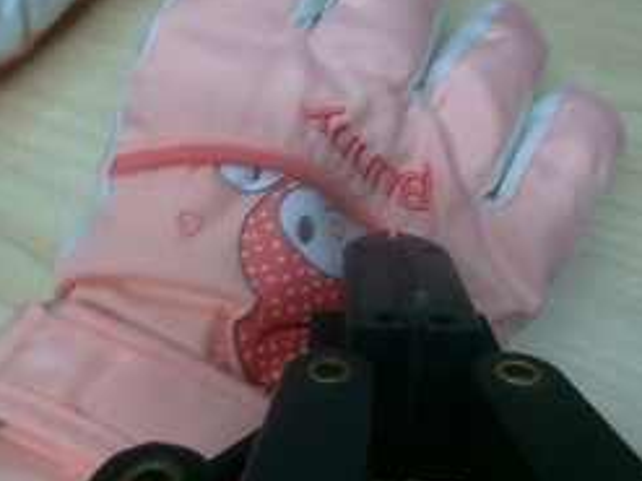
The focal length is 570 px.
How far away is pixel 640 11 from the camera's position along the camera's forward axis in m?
0.18

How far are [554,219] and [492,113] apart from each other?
28 mm

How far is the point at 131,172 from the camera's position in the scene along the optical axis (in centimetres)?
10.6

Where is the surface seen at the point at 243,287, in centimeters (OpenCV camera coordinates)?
(-1.3, 0.8, 9.7)

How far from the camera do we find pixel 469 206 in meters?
0.12

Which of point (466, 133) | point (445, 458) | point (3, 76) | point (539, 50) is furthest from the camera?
point (3, 76)

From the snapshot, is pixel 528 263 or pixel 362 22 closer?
pixel 528 263

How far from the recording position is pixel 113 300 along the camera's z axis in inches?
3.89

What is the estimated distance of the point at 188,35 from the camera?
12.0 cm

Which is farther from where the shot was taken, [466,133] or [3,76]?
[3,76]

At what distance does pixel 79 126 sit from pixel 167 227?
83 mm

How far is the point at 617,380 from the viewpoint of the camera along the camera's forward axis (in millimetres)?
123

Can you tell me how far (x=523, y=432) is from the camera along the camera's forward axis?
2.33 inches

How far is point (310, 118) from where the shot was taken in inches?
4.81

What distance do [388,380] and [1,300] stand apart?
10.8cm

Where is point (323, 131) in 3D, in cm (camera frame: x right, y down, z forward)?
(0.1, -2.2, 11.5)

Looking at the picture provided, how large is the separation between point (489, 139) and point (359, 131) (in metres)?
0.03

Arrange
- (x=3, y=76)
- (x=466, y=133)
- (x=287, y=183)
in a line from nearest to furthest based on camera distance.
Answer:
(x=287, y=183) → (x=466, y=133) → (x=3, y=76)

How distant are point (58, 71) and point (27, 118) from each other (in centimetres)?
1.9

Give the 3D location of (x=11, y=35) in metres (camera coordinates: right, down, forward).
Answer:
(-0.087, -0.058, 0.163)

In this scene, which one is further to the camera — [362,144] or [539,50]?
[539,50]

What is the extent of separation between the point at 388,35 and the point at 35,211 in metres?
0.10

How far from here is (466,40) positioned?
0.468ft
